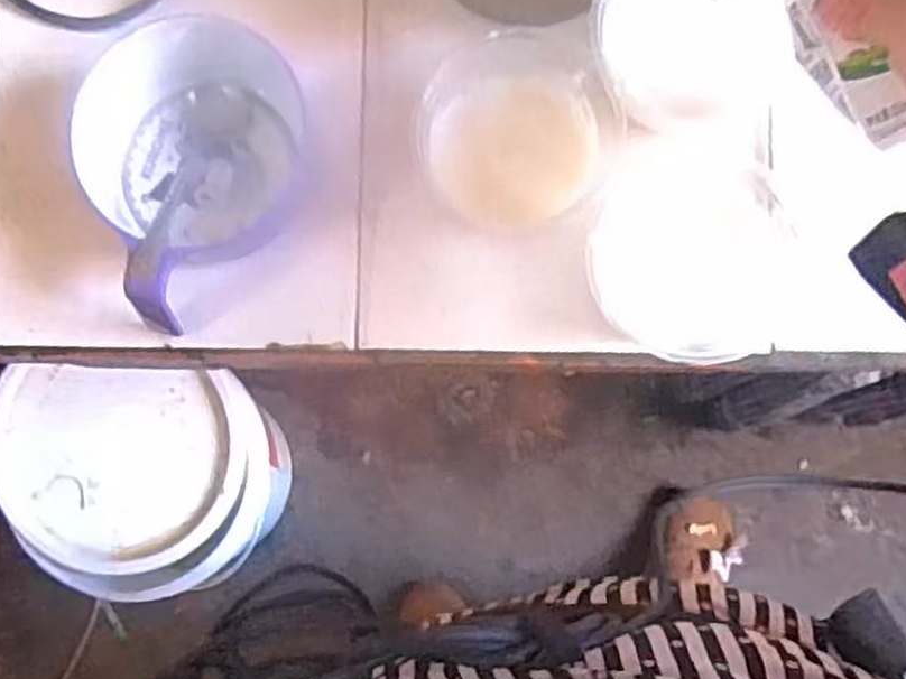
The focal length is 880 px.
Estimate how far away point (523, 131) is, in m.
0.506
